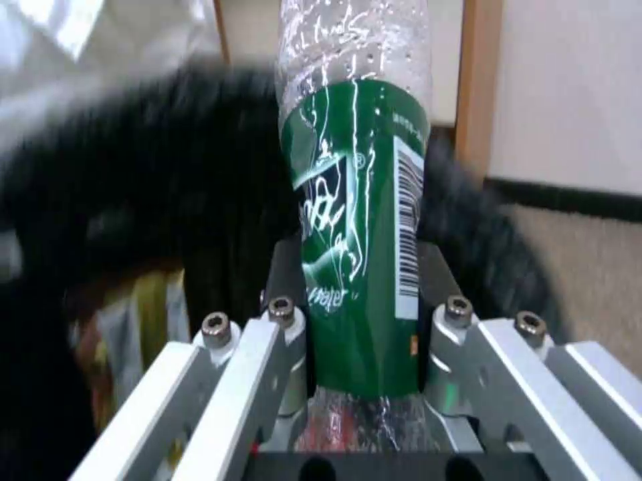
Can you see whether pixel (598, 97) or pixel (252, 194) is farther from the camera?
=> Pixel (598, 97).
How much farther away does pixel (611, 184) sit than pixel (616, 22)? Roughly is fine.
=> 87 mm.
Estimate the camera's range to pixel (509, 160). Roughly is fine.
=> 741 mm.
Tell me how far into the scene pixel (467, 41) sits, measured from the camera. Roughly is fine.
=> 361 mm.
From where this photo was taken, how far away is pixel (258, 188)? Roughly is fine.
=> 204 mm.
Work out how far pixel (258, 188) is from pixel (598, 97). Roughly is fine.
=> 735 mm.
